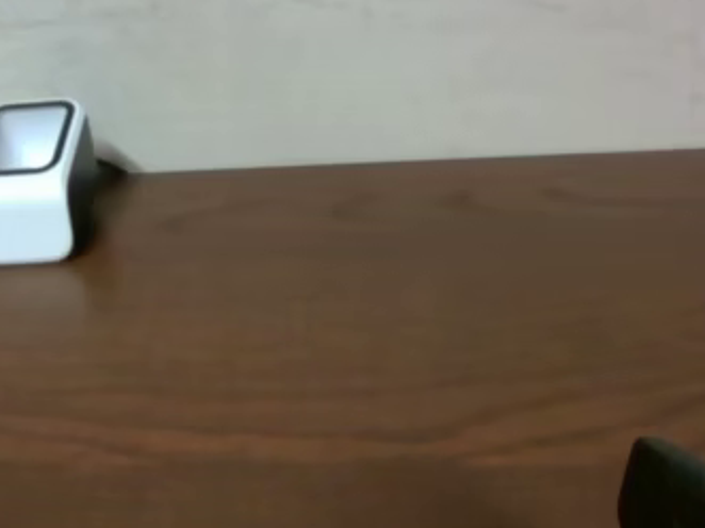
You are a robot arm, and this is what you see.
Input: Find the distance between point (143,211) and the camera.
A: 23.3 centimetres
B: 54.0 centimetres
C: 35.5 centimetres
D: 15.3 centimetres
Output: B
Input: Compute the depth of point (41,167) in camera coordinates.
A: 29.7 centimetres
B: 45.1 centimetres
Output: B
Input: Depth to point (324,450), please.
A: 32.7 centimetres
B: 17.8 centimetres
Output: A
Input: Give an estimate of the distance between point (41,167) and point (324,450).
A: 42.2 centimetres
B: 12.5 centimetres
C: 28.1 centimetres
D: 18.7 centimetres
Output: C
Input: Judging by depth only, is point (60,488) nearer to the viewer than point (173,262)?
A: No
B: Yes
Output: B
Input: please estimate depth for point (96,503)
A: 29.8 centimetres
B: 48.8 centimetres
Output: A
